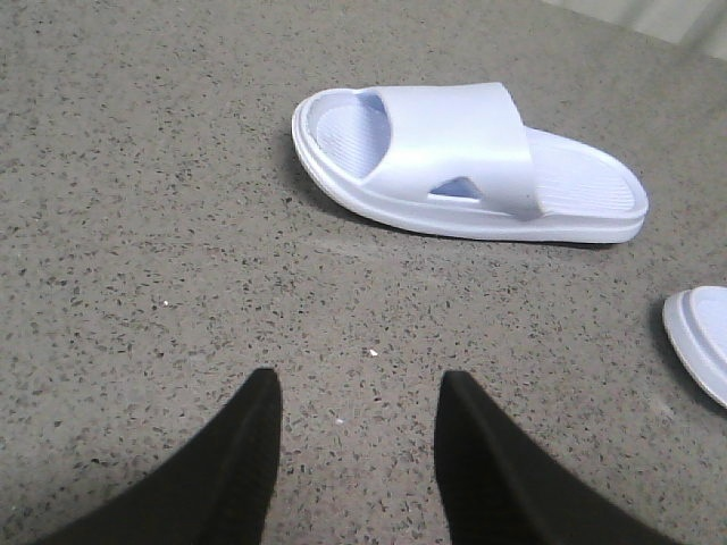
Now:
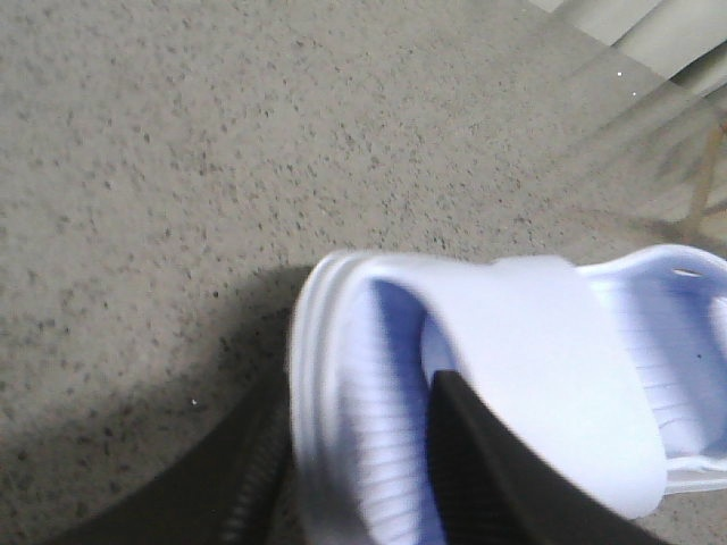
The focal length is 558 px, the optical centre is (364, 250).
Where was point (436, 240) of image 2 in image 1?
hidden
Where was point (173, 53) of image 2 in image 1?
[354, 48]
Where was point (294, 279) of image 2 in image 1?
hidden
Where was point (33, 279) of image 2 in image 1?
[283, 119]
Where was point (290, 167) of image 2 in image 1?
hidden
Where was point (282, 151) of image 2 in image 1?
hidden
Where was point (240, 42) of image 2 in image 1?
[392, 45]
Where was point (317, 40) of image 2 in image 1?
[443, 47]
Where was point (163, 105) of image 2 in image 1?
[346, 68]
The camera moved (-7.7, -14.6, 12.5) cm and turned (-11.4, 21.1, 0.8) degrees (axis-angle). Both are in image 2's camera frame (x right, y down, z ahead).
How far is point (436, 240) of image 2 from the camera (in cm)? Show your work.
Same point in image 1: hidden, so can't triangulate
Depth ≈ 26.8 cm
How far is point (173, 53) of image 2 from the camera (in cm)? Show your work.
Same point in image 1: (354, 48)
Lens distortion: small
Without the rotation = (354, 48) rotated by (11.4, -21.1, -0.8) degrees = (119, -113)
Parallax in y = -113 − 53 = -166 px
Pixels from centre = -113 − 250 = -363 px
Depth = (focal length × move down − pixels from centre × move ahead) / parallax = (558 × (-14.6) − (-363) × 12.5) / (-166) = (-8146.8 − (-4537.5)) / (-166) = -3609.3 / (-166) = 21.7 cm
